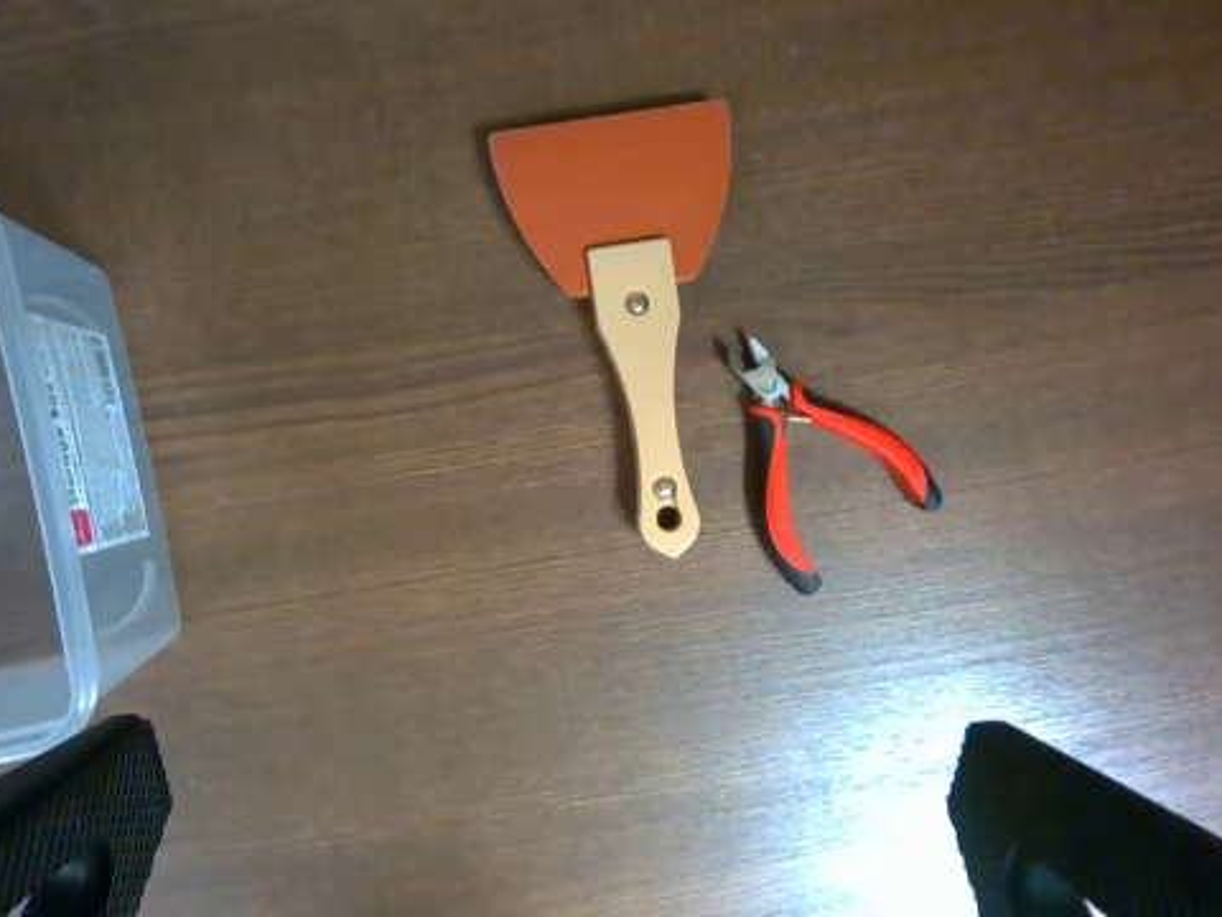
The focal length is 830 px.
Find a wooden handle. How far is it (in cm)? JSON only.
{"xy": [635, 271], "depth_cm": 33.7}
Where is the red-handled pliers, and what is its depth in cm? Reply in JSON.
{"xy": [787, 403], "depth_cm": 34.8}
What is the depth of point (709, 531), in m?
0.357
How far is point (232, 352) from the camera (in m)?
0.351
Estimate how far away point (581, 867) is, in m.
0.360
